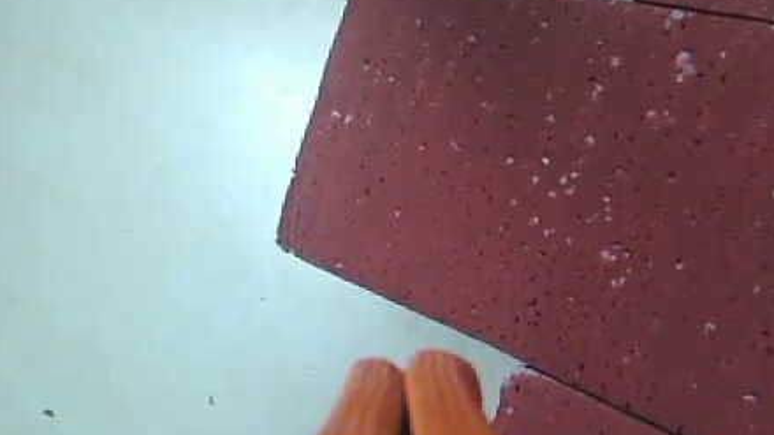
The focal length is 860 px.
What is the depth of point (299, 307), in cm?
39.1
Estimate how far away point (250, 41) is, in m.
0.435
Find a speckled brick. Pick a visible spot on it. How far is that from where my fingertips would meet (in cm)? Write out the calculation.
Where the fingertips would meet: pixel (408, 421), depth ≈ 12.0 cm
Speckled brick: pixel (709, 217), depth ≈ 24.7 cm
Forward = object depth − fingertip depth = 24.7 − 12.0 = 12.7 cm
Right of the fingertips ≈ 8.5 cm
Down from the fingertips ≈ -2.4 cm
Straight-line distance = √(forward² + right² + down²) = √(12.7² + 8.5² + (-2.4)²) = 15.5 cm
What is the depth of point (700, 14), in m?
0.257
